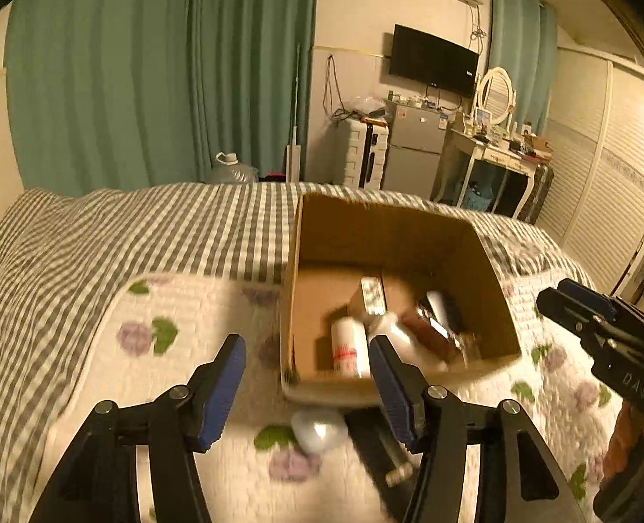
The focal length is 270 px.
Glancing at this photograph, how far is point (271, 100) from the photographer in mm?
1799

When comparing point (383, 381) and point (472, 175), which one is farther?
point (472, 175)

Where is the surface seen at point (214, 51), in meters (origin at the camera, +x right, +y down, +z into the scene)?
(-0.782, -1.616, 1.457)

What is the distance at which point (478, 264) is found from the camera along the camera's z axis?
28.1 centimetres

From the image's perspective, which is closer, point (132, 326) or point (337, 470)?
point (337, 470)

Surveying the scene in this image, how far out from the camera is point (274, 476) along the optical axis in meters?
0.18

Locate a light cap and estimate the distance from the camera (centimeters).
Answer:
[320,431], 20.9 centimeters

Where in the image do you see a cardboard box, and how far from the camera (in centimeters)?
[404, 234], 32.4 centimeters

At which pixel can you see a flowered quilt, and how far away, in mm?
(247, 409), 223 mm

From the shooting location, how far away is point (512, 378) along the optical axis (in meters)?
0.27

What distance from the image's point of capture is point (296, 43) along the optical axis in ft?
4.99

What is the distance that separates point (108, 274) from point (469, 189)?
7.075ft

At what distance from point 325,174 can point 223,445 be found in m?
2.18

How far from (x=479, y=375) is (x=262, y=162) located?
7.243ft

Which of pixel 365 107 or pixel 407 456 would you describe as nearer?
pixel 407 456

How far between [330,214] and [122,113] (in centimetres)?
130.2

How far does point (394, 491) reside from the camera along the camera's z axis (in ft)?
0.59

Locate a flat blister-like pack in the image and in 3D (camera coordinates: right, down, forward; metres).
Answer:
(372,296), at (0.053, 0.036, 0.273)

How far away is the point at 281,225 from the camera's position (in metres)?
0.40

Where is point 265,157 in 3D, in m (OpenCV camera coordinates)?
(-0.457, -0.861, 2.073)

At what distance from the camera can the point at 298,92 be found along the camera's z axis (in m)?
1.76

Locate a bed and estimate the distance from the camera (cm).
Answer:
(97, 252), 29.7 cm
